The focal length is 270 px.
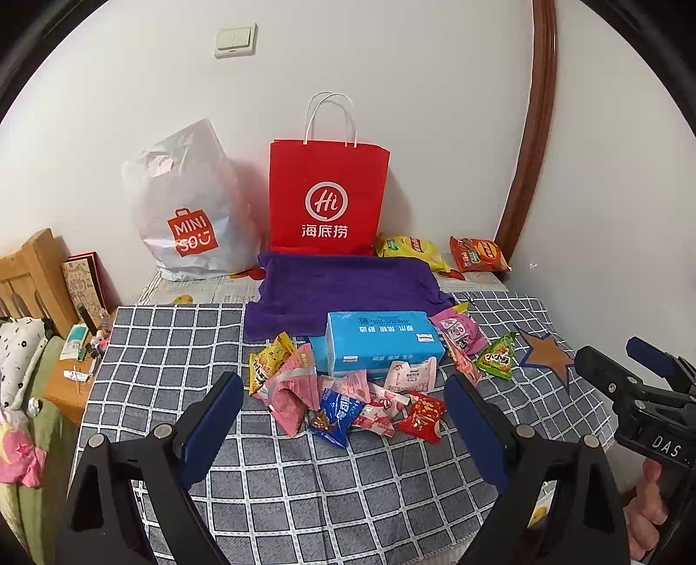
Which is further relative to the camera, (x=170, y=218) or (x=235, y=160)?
(x=235, y=160)

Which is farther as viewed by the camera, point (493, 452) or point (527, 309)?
point (527, 309)

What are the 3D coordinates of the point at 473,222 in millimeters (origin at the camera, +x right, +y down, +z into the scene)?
(390, -240, 710)

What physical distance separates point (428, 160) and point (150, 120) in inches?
26.63

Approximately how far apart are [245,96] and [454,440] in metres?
0.71

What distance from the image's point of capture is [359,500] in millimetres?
228

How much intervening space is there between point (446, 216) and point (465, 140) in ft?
0.75

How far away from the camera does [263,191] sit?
55.6cm

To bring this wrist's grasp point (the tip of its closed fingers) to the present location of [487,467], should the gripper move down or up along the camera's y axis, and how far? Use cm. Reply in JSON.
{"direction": "down", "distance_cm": 1.9}

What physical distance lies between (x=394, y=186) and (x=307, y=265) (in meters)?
0.29

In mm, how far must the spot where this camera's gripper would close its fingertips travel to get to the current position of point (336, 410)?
185

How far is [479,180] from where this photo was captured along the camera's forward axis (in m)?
0.62

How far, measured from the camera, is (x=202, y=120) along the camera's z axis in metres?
0.32

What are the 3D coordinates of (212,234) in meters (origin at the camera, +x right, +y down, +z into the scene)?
(-0.248, -0.128, 0.455)

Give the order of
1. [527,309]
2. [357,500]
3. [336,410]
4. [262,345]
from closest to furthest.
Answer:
[357,500] < [336,410] < [262,345] < [527,309]

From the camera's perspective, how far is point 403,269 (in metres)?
0.59

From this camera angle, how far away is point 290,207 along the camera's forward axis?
0.50 metres

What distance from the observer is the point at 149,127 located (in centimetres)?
38.3

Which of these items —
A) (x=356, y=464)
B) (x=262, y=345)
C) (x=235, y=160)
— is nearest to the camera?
(x=356, y=464)

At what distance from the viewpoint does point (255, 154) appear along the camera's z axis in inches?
19.66

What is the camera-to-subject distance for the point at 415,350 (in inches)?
13.56

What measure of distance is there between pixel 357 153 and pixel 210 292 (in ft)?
1.27

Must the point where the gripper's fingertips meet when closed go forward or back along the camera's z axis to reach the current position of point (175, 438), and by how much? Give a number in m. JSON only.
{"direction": "back", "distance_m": 0.068}

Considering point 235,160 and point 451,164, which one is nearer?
point 235,160

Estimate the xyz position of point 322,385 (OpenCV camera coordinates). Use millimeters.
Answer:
(-26, 106, 329)

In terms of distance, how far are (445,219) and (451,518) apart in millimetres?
698

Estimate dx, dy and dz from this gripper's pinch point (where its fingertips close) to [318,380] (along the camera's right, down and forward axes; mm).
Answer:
(-33, 68, 213)
